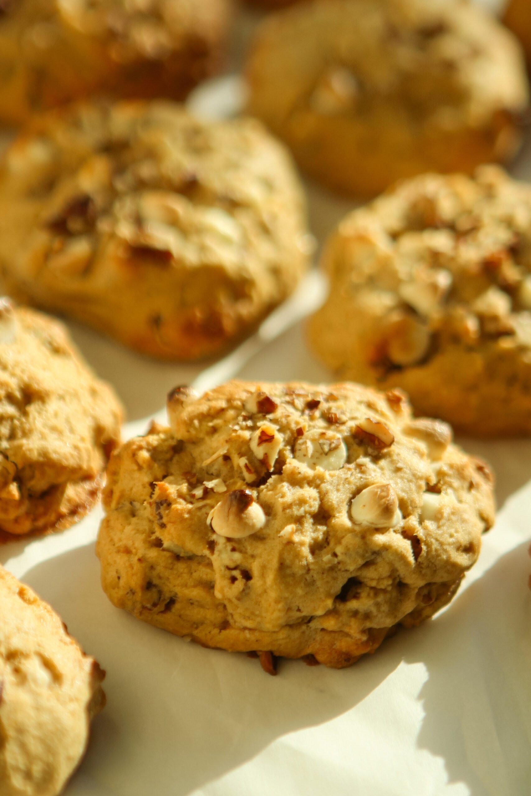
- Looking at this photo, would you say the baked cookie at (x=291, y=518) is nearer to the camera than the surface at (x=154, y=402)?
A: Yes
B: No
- A
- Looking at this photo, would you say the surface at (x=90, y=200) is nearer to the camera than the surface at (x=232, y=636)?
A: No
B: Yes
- A
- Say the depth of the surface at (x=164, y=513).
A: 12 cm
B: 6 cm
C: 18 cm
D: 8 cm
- C
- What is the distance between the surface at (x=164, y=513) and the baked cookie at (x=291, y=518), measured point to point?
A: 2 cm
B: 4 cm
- A
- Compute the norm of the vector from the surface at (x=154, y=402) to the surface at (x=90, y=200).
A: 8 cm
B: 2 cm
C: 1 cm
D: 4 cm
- D
